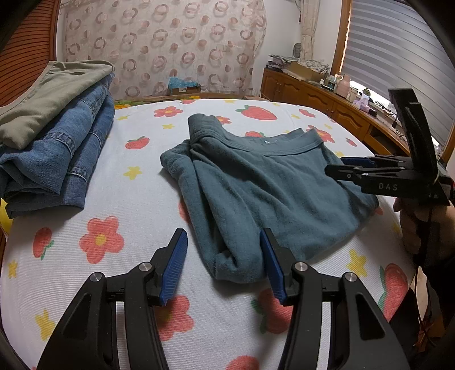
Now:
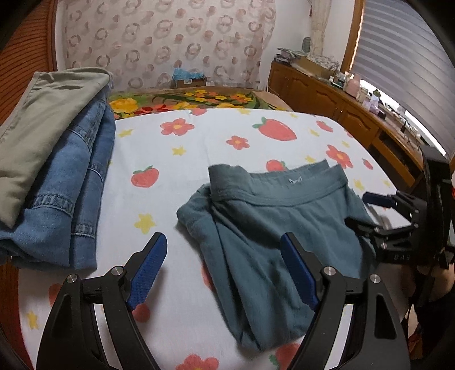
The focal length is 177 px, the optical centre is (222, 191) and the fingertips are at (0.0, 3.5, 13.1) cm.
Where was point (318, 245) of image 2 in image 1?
[293, 183]
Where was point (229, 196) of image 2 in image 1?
[203, 134]
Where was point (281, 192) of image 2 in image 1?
[256, 147]
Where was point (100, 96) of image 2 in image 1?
[104, 82]
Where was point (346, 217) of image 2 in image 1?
[325, 167]
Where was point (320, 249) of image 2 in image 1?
[297, 187]
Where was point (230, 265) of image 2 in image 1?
[204, 188]
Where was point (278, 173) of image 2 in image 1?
[255, 137]
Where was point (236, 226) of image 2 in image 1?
[210, 160]
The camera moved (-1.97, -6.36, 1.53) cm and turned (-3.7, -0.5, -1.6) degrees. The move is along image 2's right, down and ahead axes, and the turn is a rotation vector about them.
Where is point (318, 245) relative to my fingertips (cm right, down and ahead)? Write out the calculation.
Match in image 1: (293, 183)
Lens distortion: too large to triangulate
Estimated depth: about 13.4 cm
Right of the camera: about 8.4 cm
Down from the camera: about 4.7 cm
Offset = (right, down, depth) - fingertips = (8.4, 4.7, 13.4) - (0.0, 3.5, 13.1) = (8.4, 1.2, 0.3) cm
Between the fingers? no
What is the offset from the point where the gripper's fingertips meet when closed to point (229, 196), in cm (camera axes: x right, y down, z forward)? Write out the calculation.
Match in image 1: (203, 134)
Lens distortion: small
Corrected for the turn = (203, 134) rotated by (3.7, 0.5, 1.6) degrees = (206, 121)
Parallax in y = 121 - 196 = -75 px
Pixels from centre = 121 - 191 = -70 px
Depth = (focal length * move down - pixels from centre * move ahead) / parallax = (177 * (-6.36) - (-70) * 1.53) / (-75) = (-1125.72 - (-107.1)) / (-75) = -1018.62 / (-75) = 13.6 cm
Right of the camera = (x - centre x) * depth / focal length = (229 - 222) * 13.6 / 177 = 0.5 cm
Down from the camera = (y - centre y) * depth / focal length = (196 - 191) * 13.6 / 177 = 0.4 cm
Offset = (right, down, depth) - fingertips = (0.5, 0.4, 13.6) - (0.0, 3.5, 13.1) = (0.5, -3.1, 0.5) cm
Between the fingers? no
